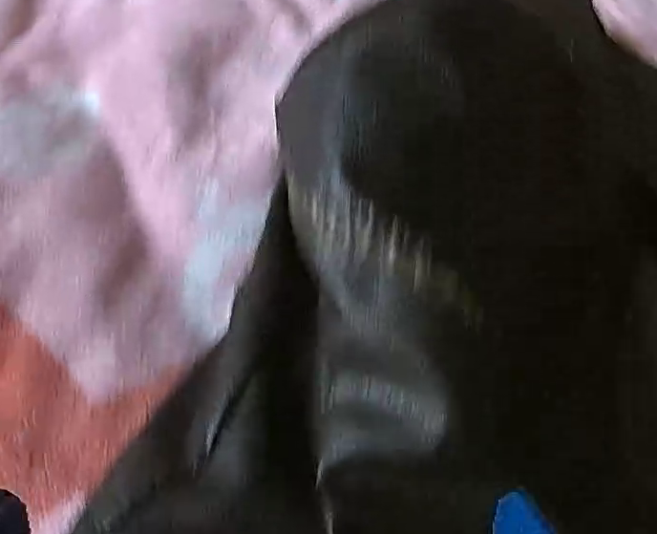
Q: What is the Euclidean distance between pixel (x=11, y=480) and pixel (x=77, y=99) in meters?
A: 0.162
Q: how much further back is pixel (x=163, y=15) compared to pixel (x=181, y=276)
Use meters.
A: 0.067
Q: Please tell me the depth of pixel (x=77, y=99) as seen from the camera. Use meters.
A: 0.232
Q: Depth check: is pixel (x=3, y=532) in front of pixel (x=409, y=436) from the camera's point of view?
A: Yes
Q: What distance separates pixel (x=72, y=185) from the camera in meters?
A: 0.209
Q: Tell me how far into the scene pixel (x=11, y=480) sits, measured from the camera. Use meters.
A: 0.150
Q: What is the direct line distance between pixel (x=3, y=532) and pixel (x=163, y=15) in meters?
A: 0.252
